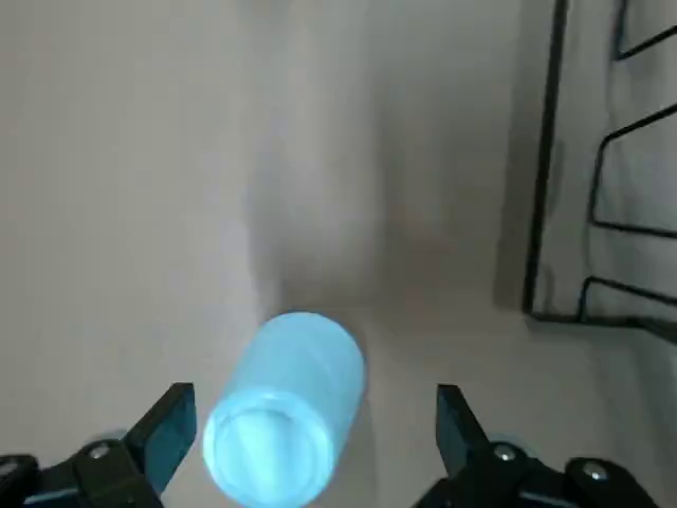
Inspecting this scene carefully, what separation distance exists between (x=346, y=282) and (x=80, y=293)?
0.16m

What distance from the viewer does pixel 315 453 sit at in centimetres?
14.7

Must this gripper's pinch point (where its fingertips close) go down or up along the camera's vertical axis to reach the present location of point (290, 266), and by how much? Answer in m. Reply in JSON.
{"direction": "up", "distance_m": 0.047}

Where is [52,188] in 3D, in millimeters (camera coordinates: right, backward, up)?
(-171, -242, 42)

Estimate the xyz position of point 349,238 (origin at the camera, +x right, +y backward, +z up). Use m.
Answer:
(0.005, -0.230, 0.012)

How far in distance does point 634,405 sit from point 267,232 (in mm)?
228

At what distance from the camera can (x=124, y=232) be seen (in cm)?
24.1

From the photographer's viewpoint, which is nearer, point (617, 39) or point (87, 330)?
point (617, 39)

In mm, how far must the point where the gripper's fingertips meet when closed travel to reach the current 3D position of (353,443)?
109

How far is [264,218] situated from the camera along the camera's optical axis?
233mm

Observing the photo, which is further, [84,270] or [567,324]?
[84,270]

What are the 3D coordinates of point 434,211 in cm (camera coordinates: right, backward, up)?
(5.1, -22.4, 2.7)

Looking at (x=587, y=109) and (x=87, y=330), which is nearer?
(x=587, y=109)

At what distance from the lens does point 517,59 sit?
210mm

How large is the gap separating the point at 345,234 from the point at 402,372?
86mm

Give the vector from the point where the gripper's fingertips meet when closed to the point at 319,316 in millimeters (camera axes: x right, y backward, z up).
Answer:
(-3, -75, 19)

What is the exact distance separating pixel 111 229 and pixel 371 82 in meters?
0.17

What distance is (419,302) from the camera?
0.759ft

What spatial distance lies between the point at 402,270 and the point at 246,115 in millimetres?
121

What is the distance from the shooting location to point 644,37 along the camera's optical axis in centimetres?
20.3

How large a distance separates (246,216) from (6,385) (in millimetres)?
194

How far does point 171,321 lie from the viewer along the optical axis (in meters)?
0.25

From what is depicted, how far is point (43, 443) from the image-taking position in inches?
10.42

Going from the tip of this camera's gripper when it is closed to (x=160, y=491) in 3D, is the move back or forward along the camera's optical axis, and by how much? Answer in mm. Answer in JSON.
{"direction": "back", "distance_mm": 41}

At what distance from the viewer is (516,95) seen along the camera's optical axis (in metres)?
0.21
